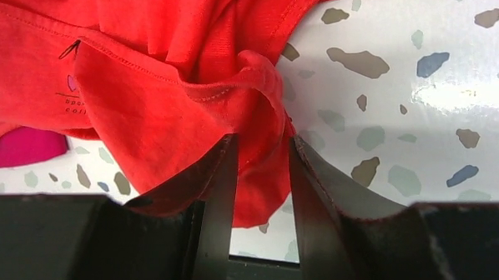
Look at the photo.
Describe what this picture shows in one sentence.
A dark two-fingered gripper is over a crumpled red cloth, with a bit of magenta fabric at the left, on a white surface patterned with grey and brown patches.
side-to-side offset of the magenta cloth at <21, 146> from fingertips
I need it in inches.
Left by 7.7in.
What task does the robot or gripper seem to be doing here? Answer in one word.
Folding
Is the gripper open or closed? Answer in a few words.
It is open.
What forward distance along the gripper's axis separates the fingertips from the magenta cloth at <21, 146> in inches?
Around 2.3in.
